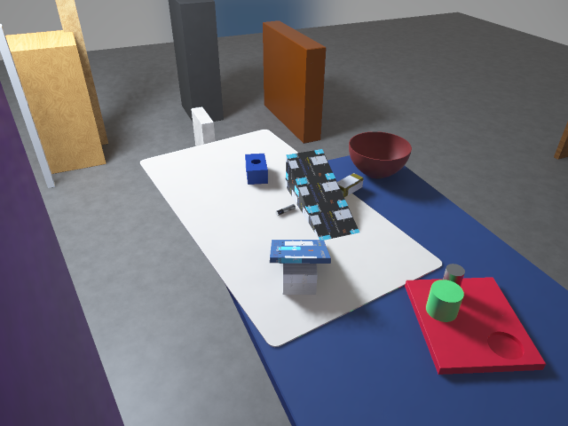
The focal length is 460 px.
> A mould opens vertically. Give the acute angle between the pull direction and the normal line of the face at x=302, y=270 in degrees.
around 1 deg
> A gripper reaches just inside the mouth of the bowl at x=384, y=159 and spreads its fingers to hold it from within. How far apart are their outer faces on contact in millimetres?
around 135 millimetres
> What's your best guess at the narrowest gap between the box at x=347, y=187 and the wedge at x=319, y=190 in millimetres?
around 7 millimetres
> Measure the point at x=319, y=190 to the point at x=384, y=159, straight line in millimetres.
around 249 millimetres
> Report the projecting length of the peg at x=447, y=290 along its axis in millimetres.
around 42 millimetres
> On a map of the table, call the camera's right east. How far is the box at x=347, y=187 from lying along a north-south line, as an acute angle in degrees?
around 46 deg
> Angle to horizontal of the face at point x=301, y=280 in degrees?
around 90 deg
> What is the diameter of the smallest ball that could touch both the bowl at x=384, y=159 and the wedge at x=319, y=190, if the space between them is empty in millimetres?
around 69 millimetres
